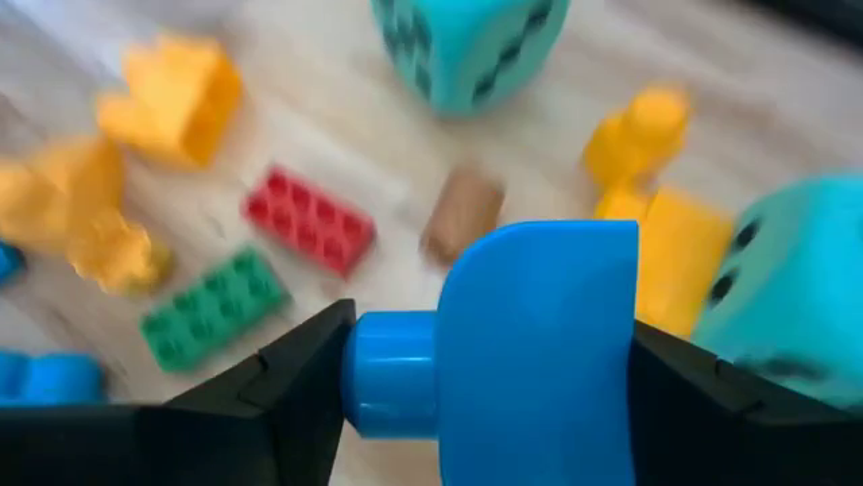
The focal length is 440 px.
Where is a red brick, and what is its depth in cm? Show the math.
Location: (308, 219)
Edges: (293, 250), (325, 192)
Size in the image = sqrt((325 - 293)^2 + (250 - 192)^2) = 66 px
Physical size: about 3.4 cm
Depth = focal length * physical size / size in the image = 440 * 3.4 / 66 = 22.7 cm
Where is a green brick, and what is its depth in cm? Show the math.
Location: (213, 308)
Edges: (194, 285), (232, 341)
Size in the image = sqrt((232 - 194)^2 + (341 - 285)^2) = 68 px
Physical size: about 3.3 cm
Depth = focal length * physical size / size in the image = 440 * 3.3 / 68 = 21.4 cm
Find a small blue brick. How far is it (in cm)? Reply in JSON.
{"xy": [519, 343], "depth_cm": 8.1}
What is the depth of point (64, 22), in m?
0.298
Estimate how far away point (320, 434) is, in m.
0.079
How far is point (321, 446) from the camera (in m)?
0.080
